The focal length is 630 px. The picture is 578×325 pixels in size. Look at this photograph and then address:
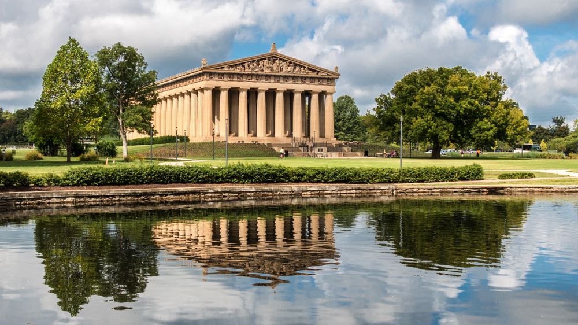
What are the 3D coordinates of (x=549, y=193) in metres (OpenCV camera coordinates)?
(14.94, 1.77, 35.88)

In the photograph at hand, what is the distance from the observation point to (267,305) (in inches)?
447

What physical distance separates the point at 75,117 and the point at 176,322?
5298 cm

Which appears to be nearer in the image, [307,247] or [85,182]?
[307,247]

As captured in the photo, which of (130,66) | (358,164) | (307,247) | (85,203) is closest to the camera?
(307,247)

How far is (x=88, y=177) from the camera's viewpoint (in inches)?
1299

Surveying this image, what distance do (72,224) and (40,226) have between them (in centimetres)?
109

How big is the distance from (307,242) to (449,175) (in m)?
25.4

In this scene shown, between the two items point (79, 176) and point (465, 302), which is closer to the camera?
point (465, 302)

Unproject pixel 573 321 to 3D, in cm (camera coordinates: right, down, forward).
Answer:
(477, 267, 1050)

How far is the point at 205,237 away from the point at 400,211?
10.2 meters

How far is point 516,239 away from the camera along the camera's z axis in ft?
60.6

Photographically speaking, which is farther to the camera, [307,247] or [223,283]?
[307,247]

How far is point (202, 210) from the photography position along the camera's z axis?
27.5 metres

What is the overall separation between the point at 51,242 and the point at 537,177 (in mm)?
35951

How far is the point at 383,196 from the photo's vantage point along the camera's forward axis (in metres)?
34.8

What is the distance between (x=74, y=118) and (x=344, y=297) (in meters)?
52.8

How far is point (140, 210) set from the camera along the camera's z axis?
27484 mm

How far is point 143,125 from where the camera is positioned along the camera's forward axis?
68.8 m

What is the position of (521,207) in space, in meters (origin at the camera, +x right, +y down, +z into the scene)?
(10.24, 2.00, 27.52)

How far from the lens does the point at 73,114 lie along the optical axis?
5953 centimetres

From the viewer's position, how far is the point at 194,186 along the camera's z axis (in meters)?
34.2

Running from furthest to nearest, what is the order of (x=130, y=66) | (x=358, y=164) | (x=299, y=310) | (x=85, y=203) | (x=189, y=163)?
1. (x=130, y=66)
2. (x=358, y=164)
3. (x=189, y=163)
4. (x=85, y=203)
5. (x=299, y=310)
